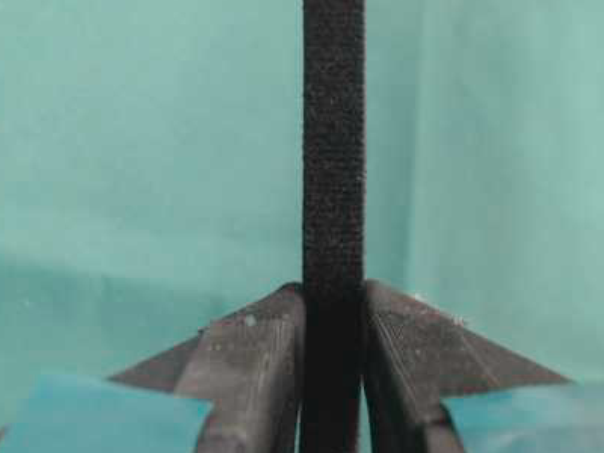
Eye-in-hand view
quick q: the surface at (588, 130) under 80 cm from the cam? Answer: yes
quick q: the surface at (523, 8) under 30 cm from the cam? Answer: no
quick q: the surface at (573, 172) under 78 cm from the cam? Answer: yes
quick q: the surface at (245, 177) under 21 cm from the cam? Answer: no
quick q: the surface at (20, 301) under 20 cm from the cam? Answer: no
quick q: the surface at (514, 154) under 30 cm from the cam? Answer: no
